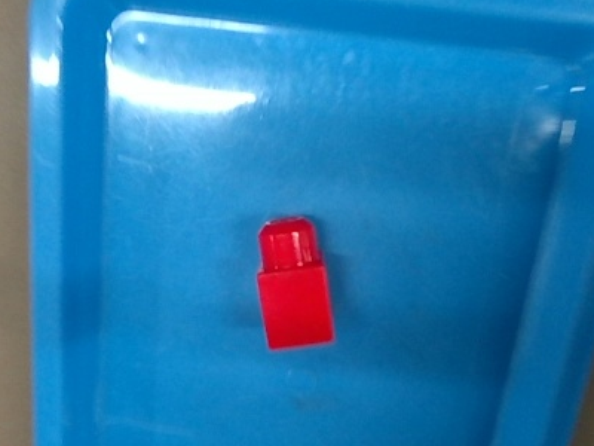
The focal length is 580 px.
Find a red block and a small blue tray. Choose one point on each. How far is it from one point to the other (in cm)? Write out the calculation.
Red block: at (291, 280), depth: about 25.7 cm
Small blue tray: at (461, 124), depth: about 26.7 cm
Gap across the image: about 10.7 cm
Depth gap = 26.7 - 25.7 = 1.0 cm
Total distance = sqrt(gap across the image^2 + depth gap^2) = sqrt(10.7^2 + 1.0^2) = 10.7 cm
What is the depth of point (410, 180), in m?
0.275
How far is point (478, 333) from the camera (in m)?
0.296
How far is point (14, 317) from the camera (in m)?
0.300
